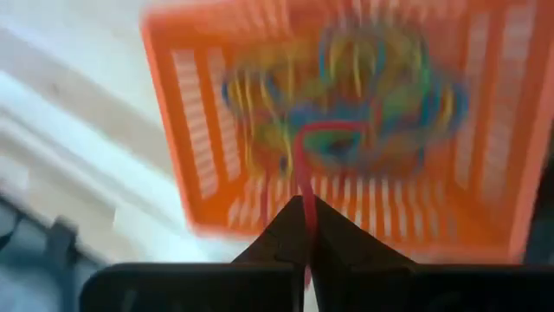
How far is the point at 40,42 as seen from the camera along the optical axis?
0.706ft

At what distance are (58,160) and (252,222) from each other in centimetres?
21.6

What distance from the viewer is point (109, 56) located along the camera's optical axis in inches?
7.93

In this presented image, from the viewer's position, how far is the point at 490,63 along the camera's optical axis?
13.2 centimetres

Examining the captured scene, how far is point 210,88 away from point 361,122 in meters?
0.09

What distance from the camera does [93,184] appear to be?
255 mm

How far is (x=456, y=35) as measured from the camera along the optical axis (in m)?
0.13

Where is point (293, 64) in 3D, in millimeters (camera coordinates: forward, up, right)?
(154, 51, 8)

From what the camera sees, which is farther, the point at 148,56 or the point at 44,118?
the point at 44,118

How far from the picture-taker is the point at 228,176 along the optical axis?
174 mm

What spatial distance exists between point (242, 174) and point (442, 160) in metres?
0.12

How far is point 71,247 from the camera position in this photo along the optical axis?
288 millimetres

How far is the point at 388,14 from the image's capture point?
13.8 cm

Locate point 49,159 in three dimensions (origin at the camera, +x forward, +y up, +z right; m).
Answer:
(0.261, -0.002, -0.213)

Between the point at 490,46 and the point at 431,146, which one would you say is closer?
the point at 490,46

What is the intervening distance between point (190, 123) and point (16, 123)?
0.22m

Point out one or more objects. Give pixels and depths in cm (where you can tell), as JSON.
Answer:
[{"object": "bin", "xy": [209, 130], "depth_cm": 15.9}, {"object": "red band", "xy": [300, 165]}]

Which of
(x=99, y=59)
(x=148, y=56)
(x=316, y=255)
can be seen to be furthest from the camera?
(x=99, y=59)
